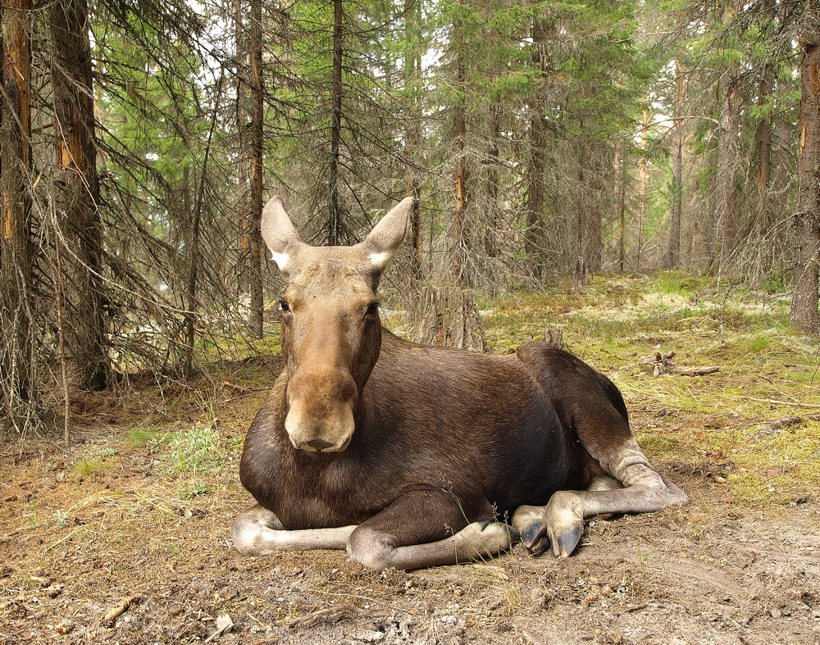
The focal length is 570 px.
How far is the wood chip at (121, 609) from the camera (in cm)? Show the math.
Edges: (101, 623), (140, 594)
Real size ≈ 25.2 cm
Size in the image = √((140 - 101)² + (623 - 594)²) = 49 px
Distance from the camera = focal length · real size / size in the image = 570 · 25.2 / 49 = 293.1 cm
